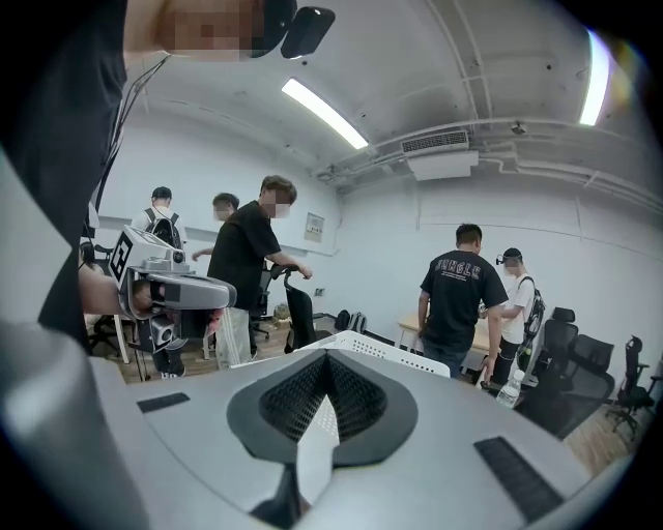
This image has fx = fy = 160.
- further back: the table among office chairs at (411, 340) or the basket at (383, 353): table among office chairs
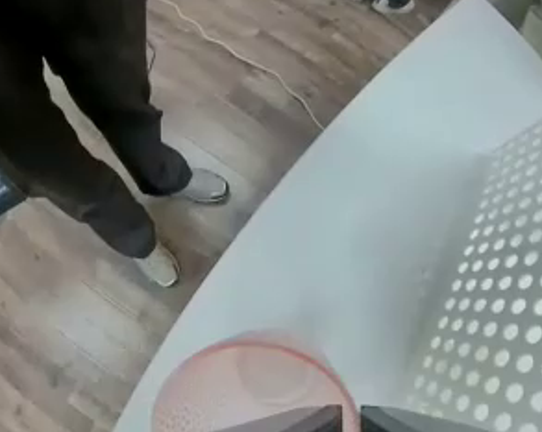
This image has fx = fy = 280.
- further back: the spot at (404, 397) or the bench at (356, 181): bench at (356, 181)
